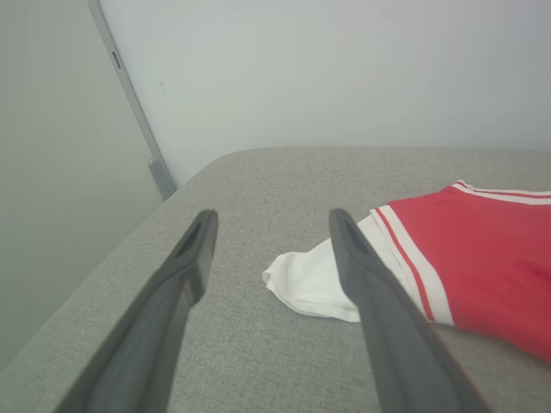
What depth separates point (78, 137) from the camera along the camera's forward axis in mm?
607

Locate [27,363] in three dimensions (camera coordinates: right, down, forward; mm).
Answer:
(-216, 137, 239)

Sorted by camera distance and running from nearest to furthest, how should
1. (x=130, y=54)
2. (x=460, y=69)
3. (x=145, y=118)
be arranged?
(x=460, y=69), (x=130, y=54), (x=145, y=118)

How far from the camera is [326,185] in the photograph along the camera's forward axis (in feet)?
1.090

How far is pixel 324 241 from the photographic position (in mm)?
231

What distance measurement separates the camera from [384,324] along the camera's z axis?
6.3 centimetres

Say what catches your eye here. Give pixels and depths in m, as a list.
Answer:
- pale wall [377,69]: 0.501 m

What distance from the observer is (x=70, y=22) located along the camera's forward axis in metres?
0.551

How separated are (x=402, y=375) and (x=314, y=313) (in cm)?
15.0

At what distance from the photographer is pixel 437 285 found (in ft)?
0.576

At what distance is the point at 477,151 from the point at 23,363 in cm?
53.3

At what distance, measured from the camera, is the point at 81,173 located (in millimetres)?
624

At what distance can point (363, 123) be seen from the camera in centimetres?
57.3

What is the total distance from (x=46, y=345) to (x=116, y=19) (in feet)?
2.227

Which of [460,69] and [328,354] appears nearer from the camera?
[328,354]

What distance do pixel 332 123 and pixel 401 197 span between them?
0.356 m

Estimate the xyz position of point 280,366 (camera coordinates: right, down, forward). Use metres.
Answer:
(0.003, 0.102, 0.181)

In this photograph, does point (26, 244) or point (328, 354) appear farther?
point (26, 244)
